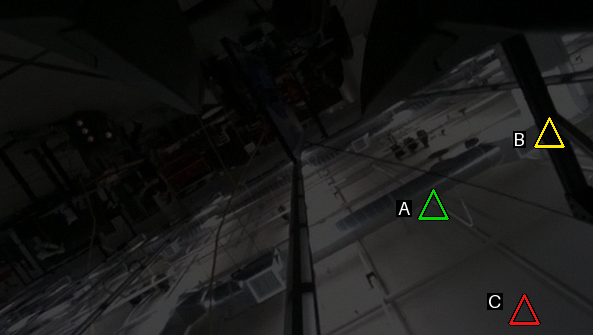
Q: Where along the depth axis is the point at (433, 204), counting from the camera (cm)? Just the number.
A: 395
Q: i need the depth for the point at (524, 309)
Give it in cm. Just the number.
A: 222
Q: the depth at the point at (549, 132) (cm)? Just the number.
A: 69
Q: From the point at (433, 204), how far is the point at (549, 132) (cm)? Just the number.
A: 346
